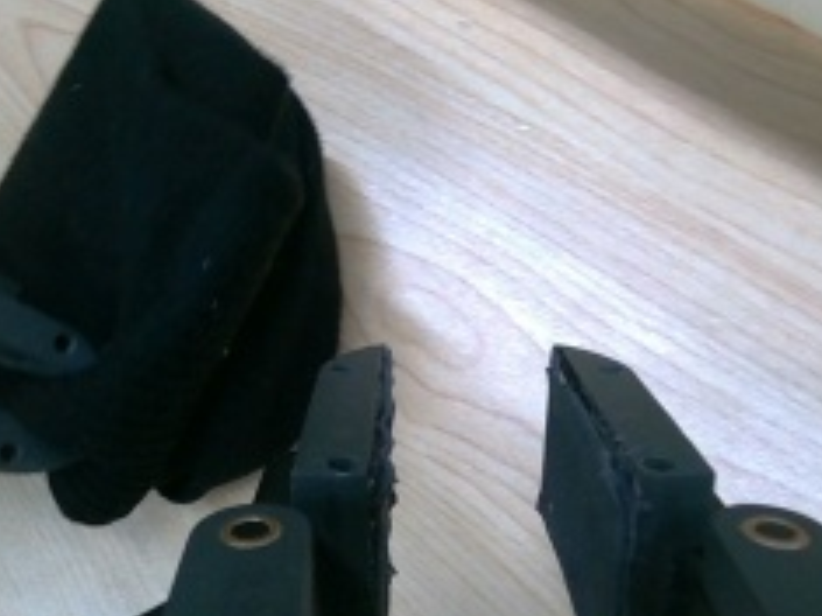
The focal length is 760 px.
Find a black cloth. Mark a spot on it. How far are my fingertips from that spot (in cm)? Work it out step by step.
Where the fingertips would meet: at (464, 404), depth ≈ 11.2 cm
Black cloth: at (155, 229), depth ≈ 12.9 cm
Forward = object depth - fingertip depth = 12.9 - 11.2 = 1.7 cm
Right of the fingertips ≈ -5.1 cm
Down from the fingertips ≈ -2.9 cm
Distance = √(forward² + right² + down²) = √(1.7² + (-5.1)² + (-2.9)²) = 6.1 cm
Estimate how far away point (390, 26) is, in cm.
17.9
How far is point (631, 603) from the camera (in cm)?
7.3
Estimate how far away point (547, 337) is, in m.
0.14
